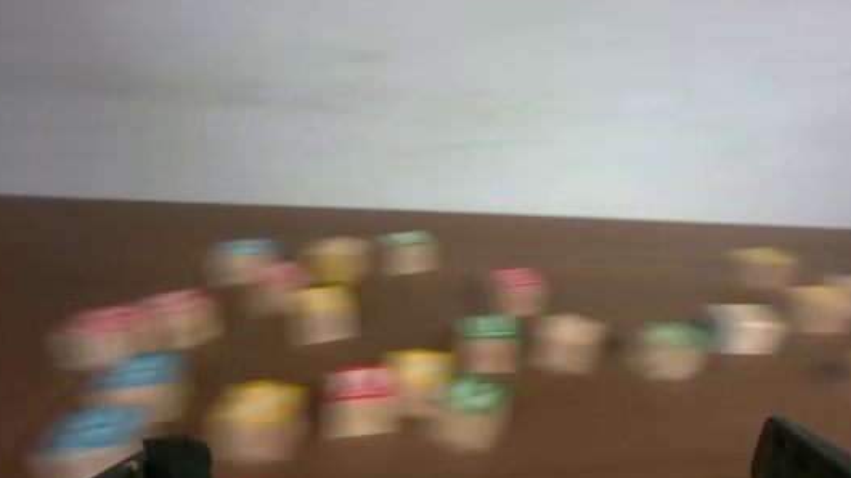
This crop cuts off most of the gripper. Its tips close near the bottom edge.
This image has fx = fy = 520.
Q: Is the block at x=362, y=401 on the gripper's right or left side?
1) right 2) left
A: 2
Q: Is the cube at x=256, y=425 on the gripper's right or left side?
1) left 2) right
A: 1
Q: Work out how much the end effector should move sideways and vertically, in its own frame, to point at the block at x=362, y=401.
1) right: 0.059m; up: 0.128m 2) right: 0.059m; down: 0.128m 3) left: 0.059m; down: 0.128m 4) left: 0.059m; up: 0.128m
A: 3
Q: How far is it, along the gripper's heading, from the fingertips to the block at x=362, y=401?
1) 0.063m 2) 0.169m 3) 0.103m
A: 2
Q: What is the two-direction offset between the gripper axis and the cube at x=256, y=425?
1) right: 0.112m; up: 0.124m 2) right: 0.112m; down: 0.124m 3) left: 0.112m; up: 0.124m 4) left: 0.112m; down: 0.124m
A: 4
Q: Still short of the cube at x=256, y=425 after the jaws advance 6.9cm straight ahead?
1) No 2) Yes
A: 2
